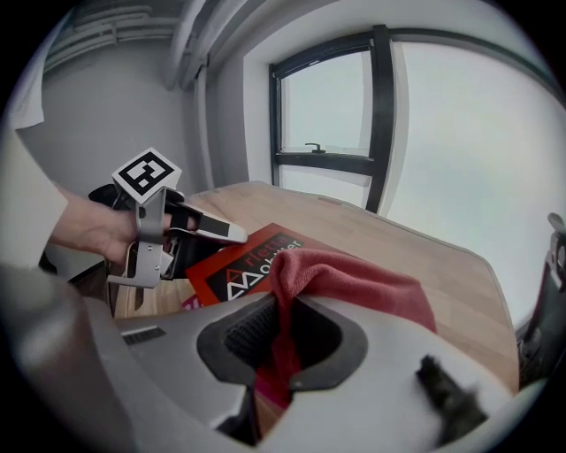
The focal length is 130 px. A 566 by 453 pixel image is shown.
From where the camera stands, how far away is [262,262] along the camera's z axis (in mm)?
170

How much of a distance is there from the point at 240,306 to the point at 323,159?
0.984m

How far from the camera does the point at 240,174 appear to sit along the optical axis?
1173mm

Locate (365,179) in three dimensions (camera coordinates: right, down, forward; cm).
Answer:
(48.2, -28.2, 73.1)

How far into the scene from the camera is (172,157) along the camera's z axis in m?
1.297

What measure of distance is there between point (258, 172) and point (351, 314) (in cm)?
122.0

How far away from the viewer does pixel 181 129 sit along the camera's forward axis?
1.224 metres

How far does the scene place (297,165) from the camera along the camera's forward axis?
1057mm

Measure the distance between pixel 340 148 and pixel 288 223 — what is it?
753mm

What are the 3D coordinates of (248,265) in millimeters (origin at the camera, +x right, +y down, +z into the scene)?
(-50, 53, 164)

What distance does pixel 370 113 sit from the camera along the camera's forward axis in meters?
0.563

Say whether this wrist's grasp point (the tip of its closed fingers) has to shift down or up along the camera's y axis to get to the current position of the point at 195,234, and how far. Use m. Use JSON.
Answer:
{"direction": "up", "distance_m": 0.042}

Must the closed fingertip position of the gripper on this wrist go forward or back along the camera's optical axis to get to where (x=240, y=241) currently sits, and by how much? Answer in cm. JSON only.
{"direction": "forward", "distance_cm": 8.2}

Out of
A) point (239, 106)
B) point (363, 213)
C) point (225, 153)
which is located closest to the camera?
point (363, 213)

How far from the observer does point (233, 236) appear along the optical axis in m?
0.177

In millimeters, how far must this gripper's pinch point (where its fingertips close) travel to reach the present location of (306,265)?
31

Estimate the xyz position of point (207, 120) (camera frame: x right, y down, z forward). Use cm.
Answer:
(-87.5, -114.3, 111.4)

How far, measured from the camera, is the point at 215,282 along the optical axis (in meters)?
0.140

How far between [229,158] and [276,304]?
59.31 inches

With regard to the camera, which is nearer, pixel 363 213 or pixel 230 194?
pixel 363 213

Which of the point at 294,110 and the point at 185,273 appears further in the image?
the point at 294,110

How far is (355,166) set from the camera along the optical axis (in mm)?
726

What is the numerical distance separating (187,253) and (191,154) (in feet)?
6.452

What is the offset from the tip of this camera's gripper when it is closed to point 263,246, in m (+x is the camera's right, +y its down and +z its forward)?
(-0.028, -0.021, 0.090)

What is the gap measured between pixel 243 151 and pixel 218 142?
0.653 m

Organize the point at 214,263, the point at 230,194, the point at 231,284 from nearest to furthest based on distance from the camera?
the point at 231,284 → the point at 214,263 → the point at 230,194

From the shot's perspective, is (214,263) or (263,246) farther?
(263,246)
